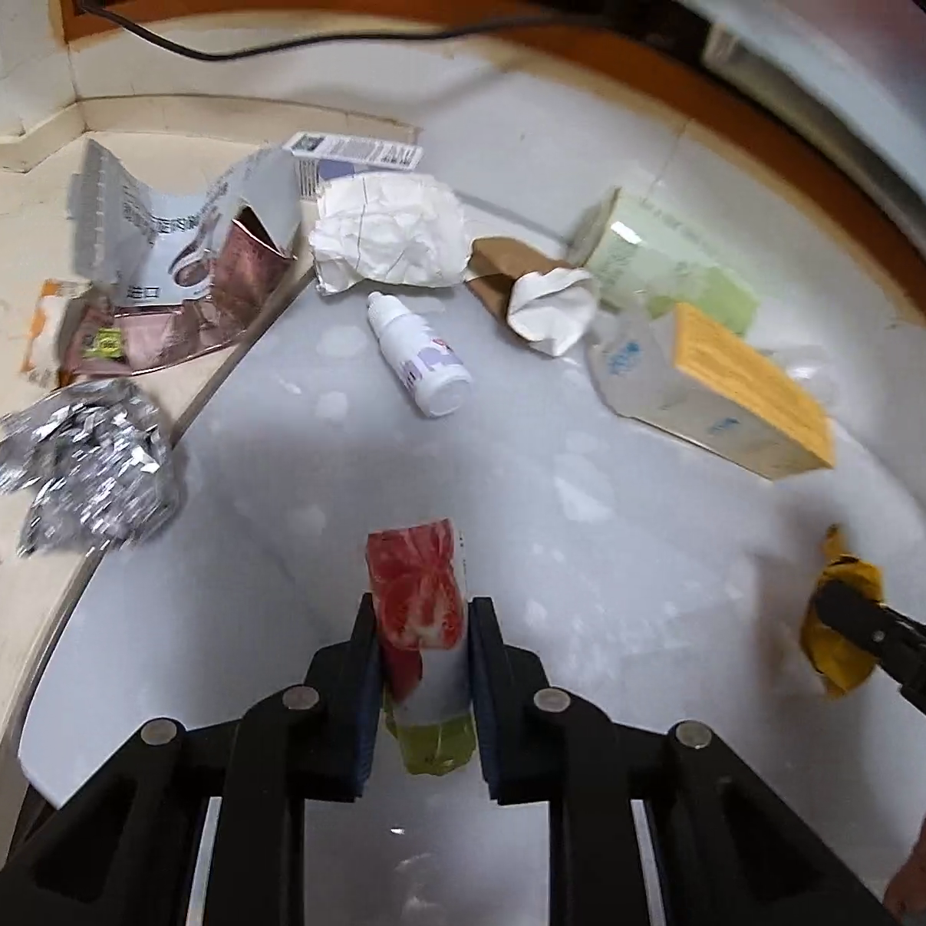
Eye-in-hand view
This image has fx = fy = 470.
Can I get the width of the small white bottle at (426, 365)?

0.022 m

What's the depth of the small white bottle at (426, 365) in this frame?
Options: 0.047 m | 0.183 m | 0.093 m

0.183 m

